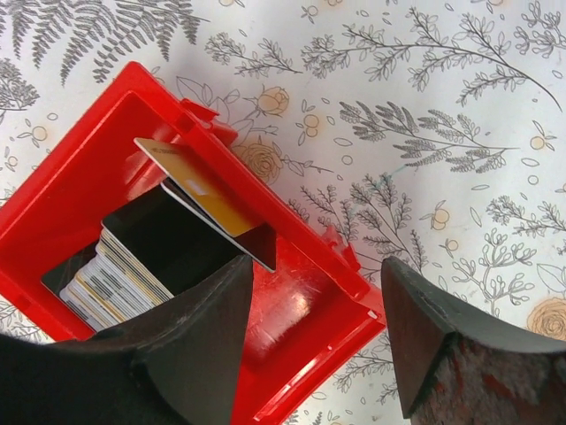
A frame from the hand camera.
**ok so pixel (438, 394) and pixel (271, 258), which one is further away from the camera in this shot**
pixel (271, 258)

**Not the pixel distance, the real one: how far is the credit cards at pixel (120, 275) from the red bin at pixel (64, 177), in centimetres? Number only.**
5.0

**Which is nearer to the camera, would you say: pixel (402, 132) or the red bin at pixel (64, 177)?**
red bin at pixel (64, 177)

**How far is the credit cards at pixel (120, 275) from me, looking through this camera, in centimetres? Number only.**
18.4

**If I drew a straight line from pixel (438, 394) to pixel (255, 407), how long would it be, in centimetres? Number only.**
16.5

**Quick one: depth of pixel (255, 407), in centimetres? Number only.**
21.7

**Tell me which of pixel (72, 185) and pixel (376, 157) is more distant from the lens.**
pixel (376, 157)

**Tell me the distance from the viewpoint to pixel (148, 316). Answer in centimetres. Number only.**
9.0

